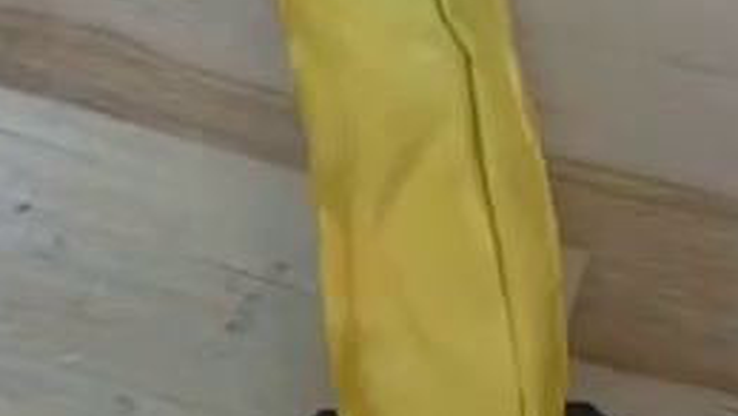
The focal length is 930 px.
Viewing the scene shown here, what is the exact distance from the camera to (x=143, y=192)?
13.2 cm

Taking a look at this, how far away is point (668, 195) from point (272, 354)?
2.22 inches

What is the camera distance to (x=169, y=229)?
131 millimetres

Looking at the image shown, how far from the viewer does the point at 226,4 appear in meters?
0.131

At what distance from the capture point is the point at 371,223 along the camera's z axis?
0.330 feet

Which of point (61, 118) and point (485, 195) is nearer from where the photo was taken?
point (485, 195)

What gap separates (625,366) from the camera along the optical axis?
11.7cm

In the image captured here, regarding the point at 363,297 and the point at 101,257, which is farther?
the point at 101,257

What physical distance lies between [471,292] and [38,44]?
0.256 feet

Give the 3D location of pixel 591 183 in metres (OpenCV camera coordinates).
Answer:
(0.028, -0.003, 0.120)

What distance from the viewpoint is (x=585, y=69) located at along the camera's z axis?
0.397 ft

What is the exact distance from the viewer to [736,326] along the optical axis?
114mm

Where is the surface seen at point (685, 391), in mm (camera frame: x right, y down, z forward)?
(40, 23, 115)

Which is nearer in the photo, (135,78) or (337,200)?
(337,200)

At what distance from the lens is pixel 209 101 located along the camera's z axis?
130 millimetres

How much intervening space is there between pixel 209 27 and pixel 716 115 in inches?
2.66

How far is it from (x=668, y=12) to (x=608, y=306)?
37 millimetres

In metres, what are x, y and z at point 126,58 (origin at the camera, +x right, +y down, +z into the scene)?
(-0.034, -0.021, 0.134)

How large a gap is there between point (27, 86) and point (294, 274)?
0.162ft

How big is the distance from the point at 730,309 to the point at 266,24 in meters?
0.071

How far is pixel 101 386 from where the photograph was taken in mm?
133
